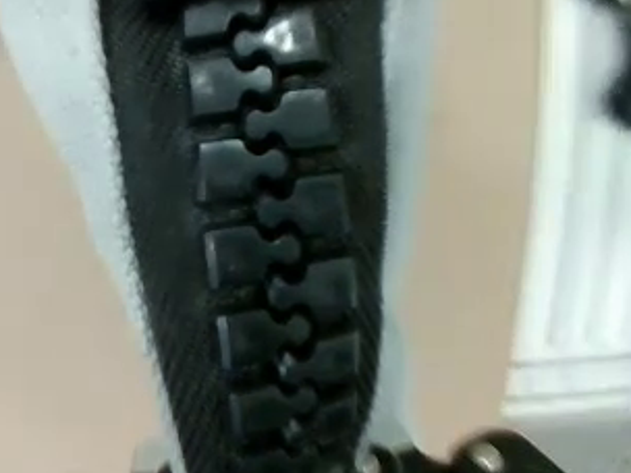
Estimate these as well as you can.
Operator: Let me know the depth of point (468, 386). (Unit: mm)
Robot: The depth is 366 millimetres.
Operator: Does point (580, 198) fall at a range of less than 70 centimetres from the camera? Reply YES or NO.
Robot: YES.
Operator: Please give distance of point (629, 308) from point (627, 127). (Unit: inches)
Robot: They're about 5.6 inches apart.
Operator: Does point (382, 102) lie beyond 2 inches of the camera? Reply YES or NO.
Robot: YES.
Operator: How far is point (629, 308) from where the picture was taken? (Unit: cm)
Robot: Around 51.5 centimetres.
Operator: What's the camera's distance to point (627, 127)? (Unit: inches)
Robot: That's 17.4 inches.
